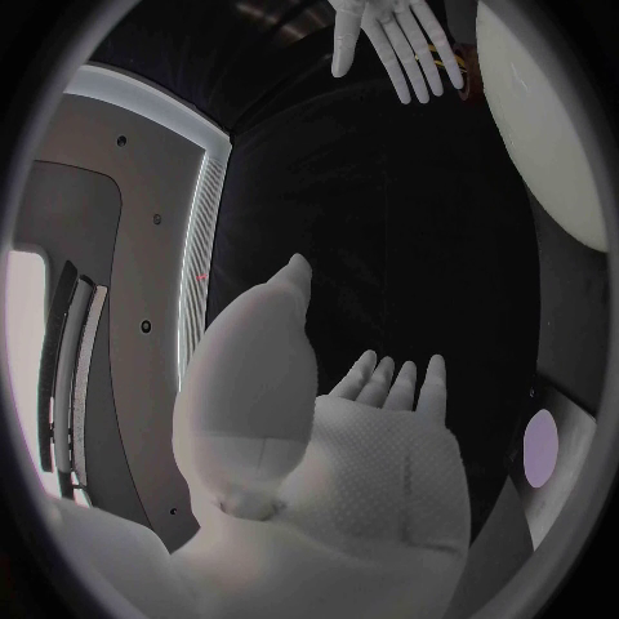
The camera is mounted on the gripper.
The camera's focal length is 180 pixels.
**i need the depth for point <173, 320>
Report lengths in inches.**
38.5 in

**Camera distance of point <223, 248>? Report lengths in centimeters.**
105.8 cm

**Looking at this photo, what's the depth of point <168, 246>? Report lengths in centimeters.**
91.0 cm

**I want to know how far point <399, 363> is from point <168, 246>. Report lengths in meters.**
1.372 m

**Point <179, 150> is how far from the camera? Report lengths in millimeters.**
834 mm

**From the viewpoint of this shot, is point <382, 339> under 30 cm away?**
no

